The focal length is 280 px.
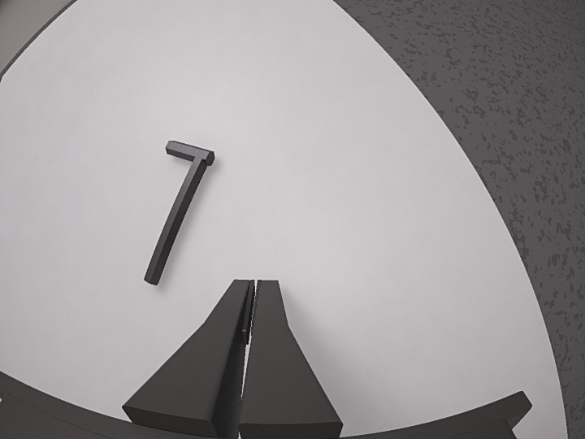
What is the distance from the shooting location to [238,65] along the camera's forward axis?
14.2 centimetres

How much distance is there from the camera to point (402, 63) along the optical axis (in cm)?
12.6

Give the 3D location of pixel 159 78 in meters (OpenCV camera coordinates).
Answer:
(-0.084, -0.089, 0.152)

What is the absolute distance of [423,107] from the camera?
0.387 ft

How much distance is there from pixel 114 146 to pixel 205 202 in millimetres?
80

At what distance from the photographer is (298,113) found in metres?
0.127

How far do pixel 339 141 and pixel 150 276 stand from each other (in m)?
0.103

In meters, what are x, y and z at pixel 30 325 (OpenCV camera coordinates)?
(-0.187, 0.075, 0.131)

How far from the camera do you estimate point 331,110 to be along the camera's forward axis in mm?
125

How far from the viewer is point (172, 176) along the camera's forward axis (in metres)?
0.132

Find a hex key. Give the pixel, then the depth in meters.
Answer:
(179, 205), 0.119 meters

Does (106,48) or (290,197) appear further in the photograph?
(106,48)

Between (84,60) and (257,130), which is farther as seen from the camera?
(84,60)

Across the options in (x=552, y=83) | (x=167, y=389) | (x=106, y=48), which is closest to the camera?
(x=167, y=389)

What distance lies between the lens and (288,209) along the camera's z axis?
118mm

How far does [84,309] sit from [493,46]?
287mm

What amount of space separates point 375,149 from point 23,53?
548mm

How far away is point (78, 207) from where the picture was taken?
141 mm
